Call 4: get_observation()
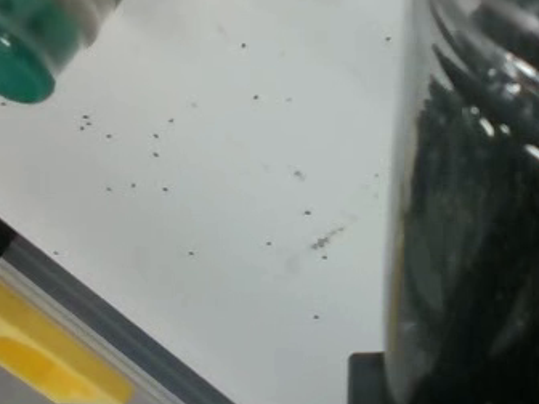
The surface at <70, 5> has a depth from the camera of 325 mm.
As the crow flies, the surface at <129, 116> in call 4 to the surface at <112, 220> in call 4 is 129 mm.
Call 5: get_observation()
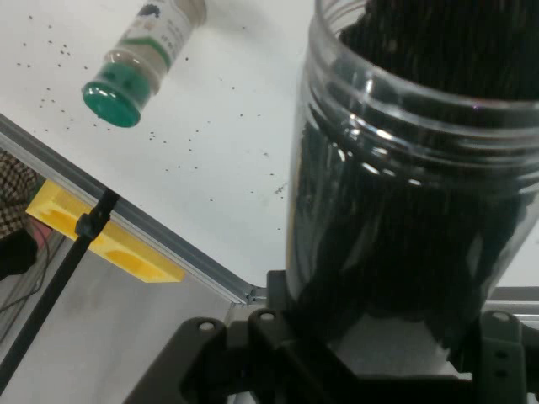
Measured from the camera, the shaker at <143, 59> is 316 mm away.
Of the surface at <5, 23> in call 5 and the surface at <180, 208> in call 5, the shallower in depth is the surface at <5, 23> in call 5.
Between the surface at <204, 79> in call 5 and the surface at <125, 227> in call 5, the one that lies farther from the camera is the surface at <125, 227> in call 5.
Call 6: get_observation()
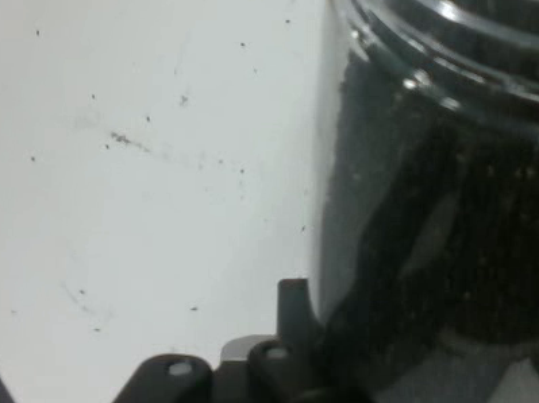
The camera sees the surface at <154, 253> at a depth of 506 mm.
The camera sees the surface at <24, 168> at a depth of 588 mm.
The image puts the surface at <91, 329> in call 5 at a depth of 1548 mm.
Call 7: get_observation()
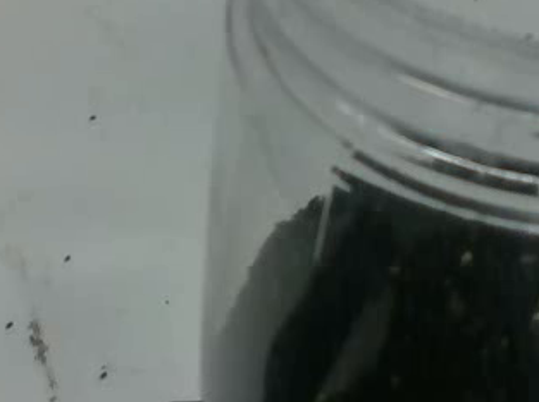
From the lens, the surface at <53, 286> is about 385 mm away.
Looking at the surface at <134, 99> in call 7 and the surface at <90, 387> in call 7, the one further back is the surface at <134, 99> in call 7.
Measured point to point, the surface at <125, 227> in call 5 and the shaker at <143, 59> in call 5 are 683 mm apart.
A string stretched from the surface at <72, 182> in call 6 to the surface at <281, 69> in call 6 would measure 190 mm.
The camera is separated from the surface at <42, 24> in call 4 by 318 mm.
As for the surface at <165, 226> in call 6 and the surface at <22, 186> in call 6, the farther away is the surface at <22, 186> in call 6.
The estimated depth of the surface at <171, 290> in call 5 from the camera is 1470 mm.
